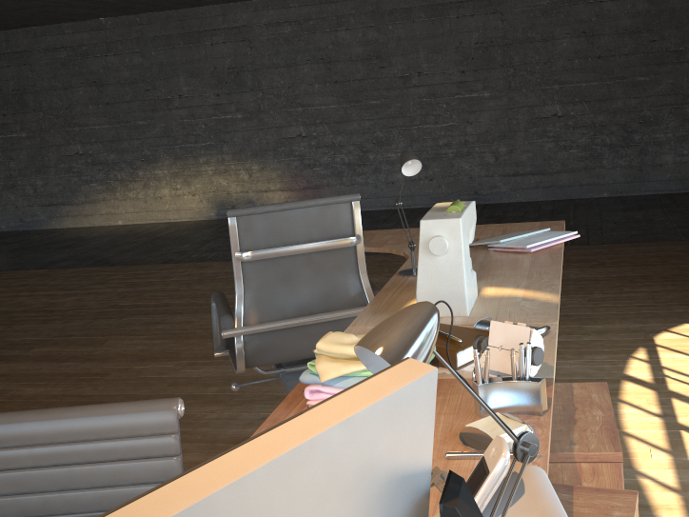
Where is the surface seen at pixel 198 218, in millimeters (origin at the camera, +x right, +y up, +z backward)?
(-1817, 505, -10567)

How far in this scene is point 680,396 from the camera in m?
3.43

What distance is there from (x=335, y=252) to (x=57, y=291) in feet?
14.8

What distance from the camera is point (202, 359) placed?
4611 millimetres

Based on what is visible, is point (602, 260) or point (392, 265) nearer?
point (602, 260)

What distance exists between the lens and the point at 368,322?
7.45 ft

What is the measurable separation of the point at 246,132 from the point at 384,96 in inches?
70.3

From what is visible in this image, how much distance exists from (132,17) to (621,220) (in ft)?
20.8

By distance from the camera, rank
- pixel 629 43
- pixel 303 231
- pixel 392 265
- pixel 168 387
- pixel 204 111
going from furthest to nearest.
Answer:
pixel 204 111
pixel 629 43
pixel 392 265
pixel 168 387
pixel 303 231

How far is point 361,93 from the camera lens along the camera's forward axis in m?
9.67

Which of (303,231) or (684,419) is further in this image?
(684,419)

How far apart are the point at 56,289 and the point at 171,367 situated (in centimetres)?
270

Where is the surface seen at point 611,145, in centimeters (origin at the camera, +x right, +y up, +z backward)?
(294, 124, -905)

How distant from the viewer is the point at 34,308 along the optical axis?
626cm

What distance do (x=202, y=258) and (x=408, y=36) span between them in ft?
11.6

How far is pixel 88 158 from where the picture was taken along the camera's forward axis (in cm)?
1080

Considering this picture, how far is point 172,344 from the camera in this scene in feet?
16.3

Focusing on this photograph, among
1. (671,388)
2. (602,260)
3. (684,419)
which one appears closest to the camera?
(684,419)

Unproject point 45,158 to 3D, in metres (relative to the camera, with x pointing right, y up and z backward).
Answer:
(-3.86, 1.30, -10.96)

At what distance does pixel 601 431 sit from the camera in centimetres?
185

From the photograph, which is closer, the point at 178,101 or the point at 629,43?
the point at 629,43

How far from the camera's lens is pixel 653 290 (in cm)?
499

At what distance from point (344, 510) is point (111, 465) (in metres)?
0.94
